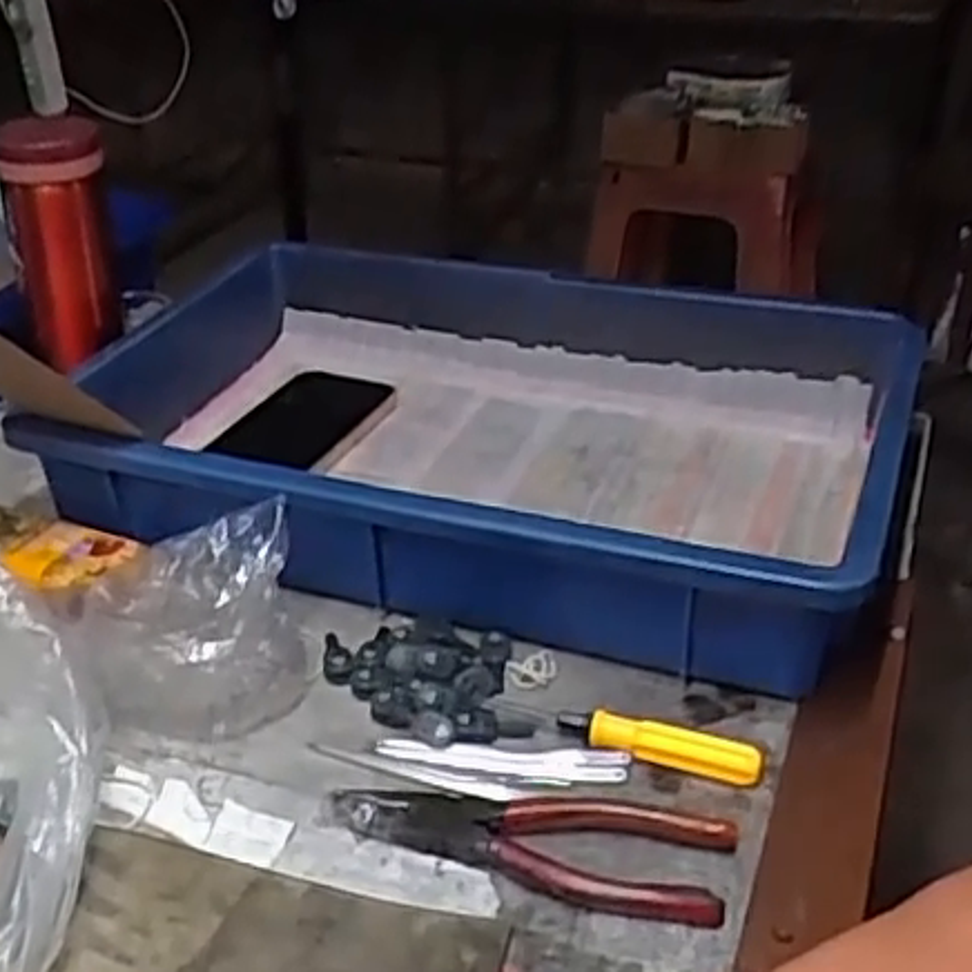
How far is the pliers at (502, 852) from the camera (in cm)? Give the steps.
Opposite edges: (346, 789), (728, 852)
Real span across the line of sight ~ 15.0 cm
Apparent span = sqrt((728 - 346)**2 + (852 - 789)**2) = 387 px
Focal length ~ 1250 px
Depth = focal length * real span / apparent span = 1250 * 15.0 / 387 = 48.4 cm
